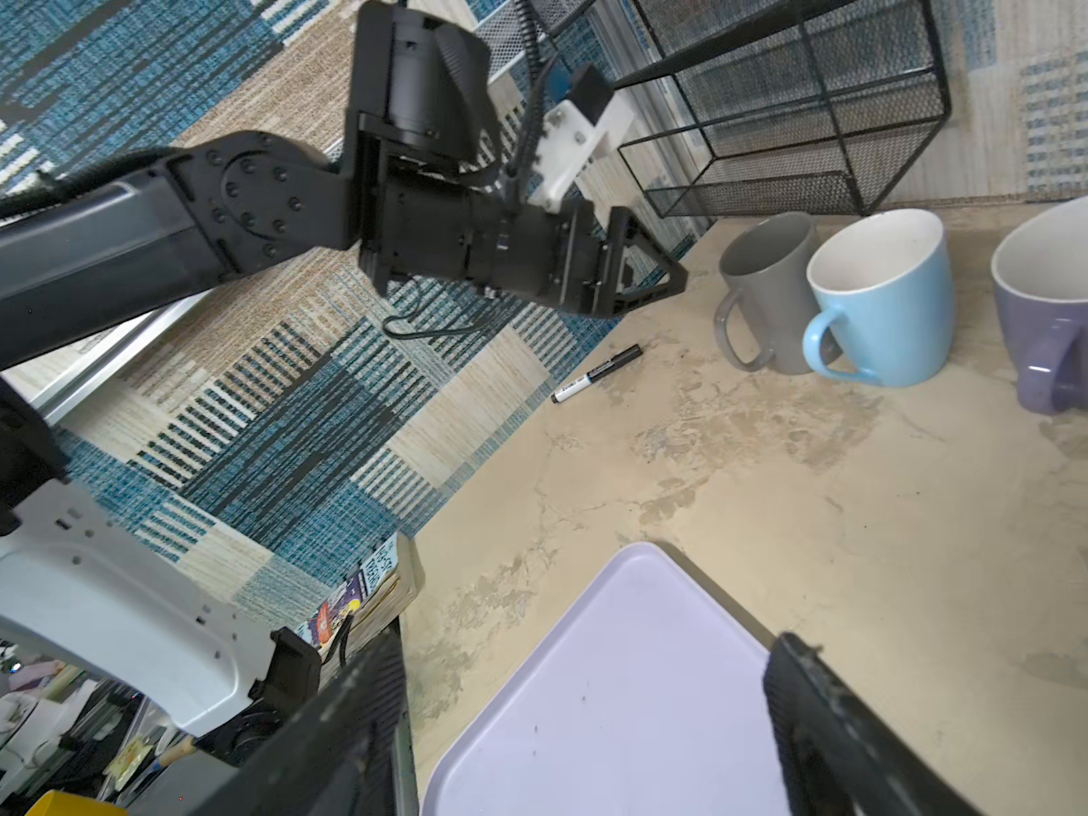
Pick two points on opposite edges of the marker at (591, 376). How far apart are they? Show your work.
True size: about 14.4 cm
Opposite edges: (551, 400), (640, 348)
Size in pixels = sqrt((640 - 551)^2 + (400 - 348)^2) = 103 px
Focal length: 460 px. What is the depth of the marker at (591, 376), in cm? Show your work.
Distance = focal length * true size / size in pixels = 460 * 14.4 / 103 = 64.3 cm
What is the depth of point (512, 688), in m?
0.384
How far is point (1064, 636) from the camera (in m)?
0.222
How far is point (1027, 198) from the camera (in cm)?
42.2
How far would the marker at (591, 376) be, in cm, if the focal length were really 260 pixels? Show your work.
Distance = focal length * true size / size in pixels = 260 * 14.4 / 103 = 36.3 cm
